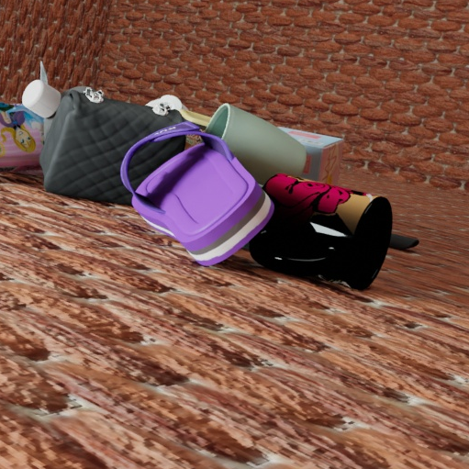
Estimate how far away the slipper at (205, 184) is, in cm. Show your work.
Opposite edges: (147, 135), (239, 249)
Actual size parallel to the image plane ≈ 13.7 cm
Apparent size = √((239 − 147)² + (249 − 135)²) = 146 px
Focal length ≈ 840 px
Distance = focal length × actual size / apparent size = 840 × 13.7 / 146 = 78.8 cm
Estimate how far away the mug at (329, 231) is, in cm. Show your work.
Opposite edges: (252, 238), (381, 267)
Actual size parallel to the image plane ≈ 11.5 cm
Apparent size = √((381 − 252)² + (267 − 238)²) = 132 px
Distance = focal length × actual size / apparent size = 840 × 11.5 / 132 = 73.2 cm
